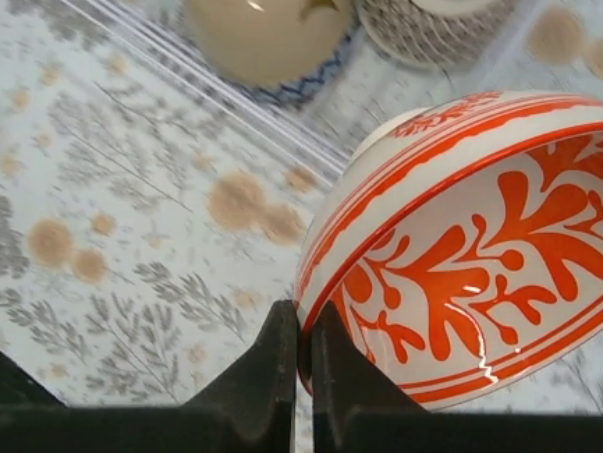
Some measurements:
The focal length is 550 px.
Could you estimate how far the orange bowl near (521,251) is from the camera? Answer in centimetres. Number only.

17.1

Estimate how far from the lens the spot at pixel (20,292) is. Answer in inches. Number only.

18.9

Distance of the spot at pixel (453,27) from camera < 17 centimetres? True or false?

False

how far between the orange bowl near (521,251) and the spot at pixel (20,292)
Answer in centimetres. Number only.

44.6

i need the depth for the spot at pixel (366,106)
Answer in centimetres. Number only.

41.6

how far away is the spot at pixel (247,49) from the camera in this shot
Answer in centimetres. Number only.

34.4

